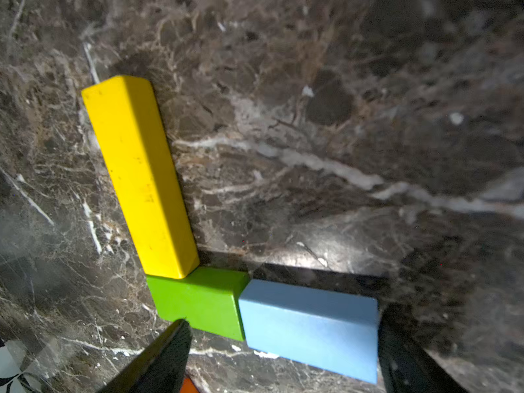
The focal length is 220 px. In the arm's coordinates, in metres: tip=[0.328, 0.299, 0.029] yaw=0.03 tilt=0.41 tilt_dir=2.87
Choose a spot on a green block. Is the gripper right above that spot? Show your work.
Green block: at (198, 298)
Spot straight below the gripper: (283, 326)
Error right in the image ≈ -0.045 m
Error up in the image ≈ 0.000 m
Image right, in the arm's axes = (cos(yaw), sin(yaw)) = (cos(0.03), sin(0.03)) = (1.000, 0.030)
Image up, in the arm's axes = (-sin(yaw), cos(yaw)) = (-0.030, 1.000)
Move = error right * image right + error up * image up = -0.045 * (1.000, 0.030) + 0.000 * (-0.030, 1.000) = (-0.045, -0.001) m
Target = tip + move = (0.328, 0.299) + (-0.045, -0.001) = (0.283, 0.298) m
Distance to move = sqrt((-0.045)^2 + (-0.001)^2) = 0.045 m
Lined up (within 0.02 m)? 0.045 >= 0.02, so no
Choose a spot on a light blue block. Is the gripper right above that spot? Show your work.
Light blue block: at (314, 326)
Spot straight below the gripper: (283, 326)
Error right in the image ≈ 0.013 m
Error up in the image ≈ 0.007 m
Image right, in the arm's axes = (cos(yaw), sin(yaw)) = (cos(0.03), sin(0.03)) = (1.000, 0.030)
Image up, in the arm's axes = (-sin(yaw), cos(yaw)) = (-0.030, 1.000)
Move = error right * image right + error up * image up = 0.013 * (1.000, 0.030) + 0.007 * (-0.030, 1.000) = (0.013, 0.007) m
Target = tip + move = (0.328, 0.299) + (0.013, 0.007) = (0.341, 0.306) m
Distance to move = sqrt(0.013^2 + 0.007^2) = 0.015 m
Lined up (within 0.02 m)? 0.015 < 0.02, so yes
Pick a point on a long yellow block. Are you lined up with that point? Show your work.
Long yellow block: at (120, 102)
Spot straight below the gripper: (283, 326)
Error right in the image ≈ -0.072 m
Error up in the image ≈ 0.084 m
Image right, in the arm's axes = (cos(yaw), sin(yaw)) = (cos(0.03), sin(0.03)) = (1.000, 0.030)
Image up, in the arm's axes = (-sin(yaw), cos(yaw)) = (-0.030, 1.000)
Move = error right * image right + error up * image up = -0.072 * (1.000, 0.030) + 0.084 * (-0.030, 1.000) = (-0.075, 0.082) m
Target = tip + move = (0.328, 0.299) + (-0.075, 0.082) = (0.253, 0.381) m
Distance to move = sqrt((-0.075)^2 + 0.082^2) = 0.111 m
Lined up (within 0.02 m)? 0.111 >= 0.02, so no
